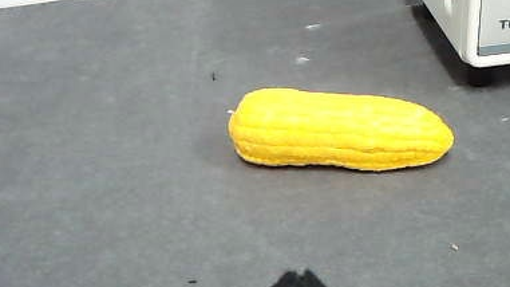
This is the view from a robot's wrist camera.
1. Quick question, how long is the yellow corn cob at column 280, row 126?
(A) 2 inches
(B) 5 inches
B
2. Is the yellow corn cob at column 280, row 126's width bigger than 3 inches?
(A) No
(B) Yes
A
